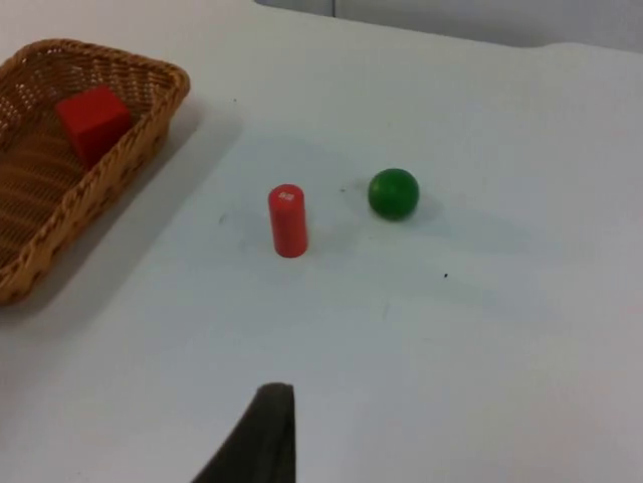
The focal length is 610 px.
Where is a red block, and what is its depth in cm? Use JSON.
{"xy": [94, 118], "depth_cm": 54.8}
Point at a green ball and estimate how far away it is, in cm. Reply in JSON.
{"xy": [394, 190], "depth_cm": 51.7}
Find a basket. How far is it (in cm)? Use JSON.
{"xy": [50, 193], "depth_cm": 56.6}
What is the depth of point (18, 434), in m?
0.423
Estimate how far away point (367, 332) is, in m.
0.465
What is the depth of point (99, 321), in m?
0.483
